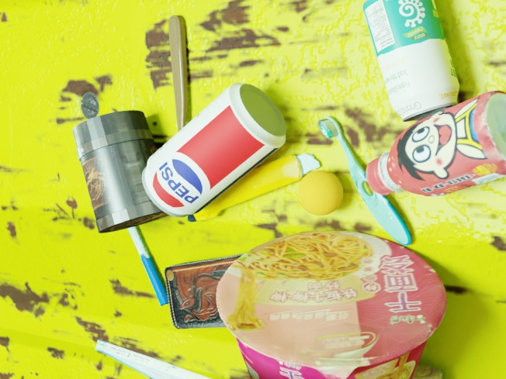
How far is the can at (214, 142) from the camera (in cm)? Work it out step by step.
Opposite edges: (150, 198), (273, 102)
Physical span ≈ 14.4 cm
Span in the image = sqrt((273 - 150)^2 + (198 - 102)^2) = 156 px
Focal length ≈ 710 px
Distance from the camera = focal length * physical span / span in the image = 710 * 14.4 / 156 = 65.5 cm
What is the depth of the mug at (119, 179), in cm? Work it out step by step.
Opposite edges: (107, 113), (136, 225)
Physical span ≈ 12.1 cm
Span in the image = sqrt((136 - 107)^2 + (225 - 113)^2) = 116 px
Distance from the camera = focal length * physical span / span in the image = 710 * 12.1 / 116 = 74.1 cm
